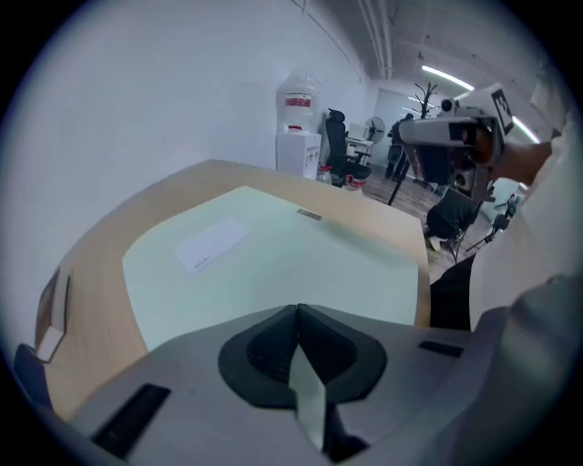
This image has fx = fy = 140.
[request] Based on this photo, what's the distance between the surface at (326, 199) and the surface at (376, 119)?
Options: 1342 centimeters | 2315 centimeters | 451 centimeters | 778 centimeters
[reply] 451 centimeters
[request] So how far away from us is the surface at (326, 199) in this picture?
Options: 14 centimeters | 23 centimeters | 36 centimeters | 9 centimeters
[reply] 36 centimeters
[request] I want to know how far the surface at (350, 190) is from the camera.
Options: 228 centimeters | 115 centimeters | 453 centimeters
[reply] 115 centimeters
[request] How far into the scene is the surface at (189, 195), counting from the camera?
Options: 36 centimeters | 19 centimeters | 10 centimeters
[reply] 36 centimeters
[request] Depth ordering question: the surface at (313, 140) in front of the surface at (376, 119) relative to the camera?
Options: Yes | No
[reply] Yes
